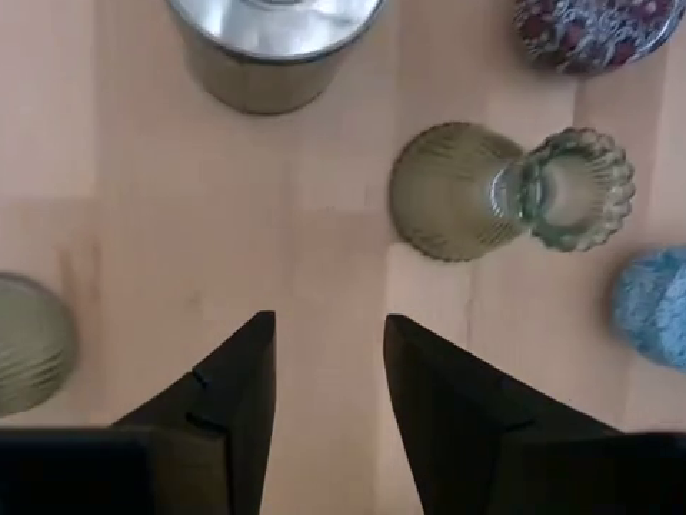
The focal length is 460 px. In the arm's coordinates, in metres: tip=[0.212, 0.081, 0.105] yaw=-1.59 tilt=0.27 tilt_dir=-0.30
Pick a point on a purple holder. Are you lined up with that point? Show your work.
Purple holder: at (593, 29)
Going straight down, the gripper lands at: (295, 268)
Error right in the picture ≈ 0.119 m
Error up in the picture ≈ 0.103 m
Picture right, in the arm's axes = (cos(yaw), sin(yaw)) = (cos(-1.59), sin(-1.59)) = (-0.019, -1.000)
Picture up, in the arm's axes = (-sin(yaw), cos(yaw)) = (1.000, -0.019)
Move = error right × picture right + error up × picture up = 0.119 × (-0.019, -1.000) + 0.103 × (1.000, -0.019) = (0.101, -0.121) m
New position = tip + move = (0.212, 0.081) + (0.101, -0.121) = (0.313, -0.040) m
Length of the move = √(0.101² + (-0.121)²) = 0.158 m
Lined up (within 0.02 m)? 0.158 ≥ 0.02, so no
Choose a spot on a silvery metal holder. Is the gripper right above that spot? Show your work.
Silvery metal holder: at (272, 42)
Going straight down, the gripper lands at: (295, 268)
Error right in the picture ≈ -0.014 m
Error up in the picture ≈ 0.078 m
Picture right, in the arm's axes = (cos(yaw), sin(yaw)) = (cos(-1.59), sin(-1.59)) = (-0.019, -1.000)
Picture up, in the arm's axes = (-sin(yaw), cos(yaw)) = (1.000, -0.019)
Move = error right × picture right + error up × picture up = -0.014 × (-0.019, -1.000) + 0.078 × (1.000, -0.019) = (0.078, 0.013) m
New position = tip + move = (0.212, 0.081) + (0.078, 0.013) = (0.290, 0.094) m
Length of the move = √(0.078² + 0.013²) = 0.079 m
Lined up (within 0.02 m)? 0.079 ≥ 0.02, so no
